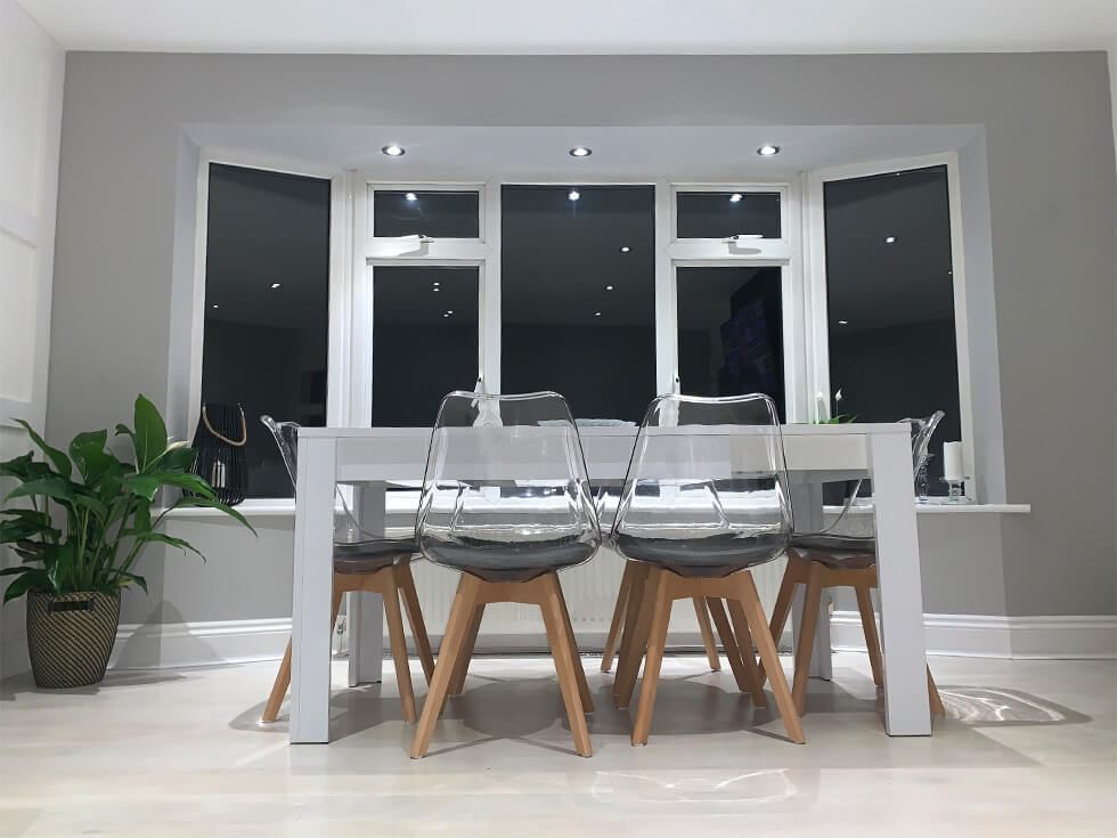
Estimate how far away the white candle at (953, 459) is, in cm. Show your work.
Edges: (953, 441), (954, 482)
True size ≈ 16.6 cm
Size in pixels = √((954 - 953)² + (482 - 441)²) = 41 px
Focal length ≈ 840 px
Depth = focal length · true size / size in pixels = 840 · 16.6 / 41 = 340.1 cm
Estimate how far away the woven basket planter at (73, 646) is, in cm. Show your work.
Edges: (73, 593), (73, 688)
True size ≈ 30.8 cm
Size in pixels = 688 - 593 = 95 px
Depth = focal length · true size / size in pixels = 840 · 30.8 / 95 = 272.3 cm
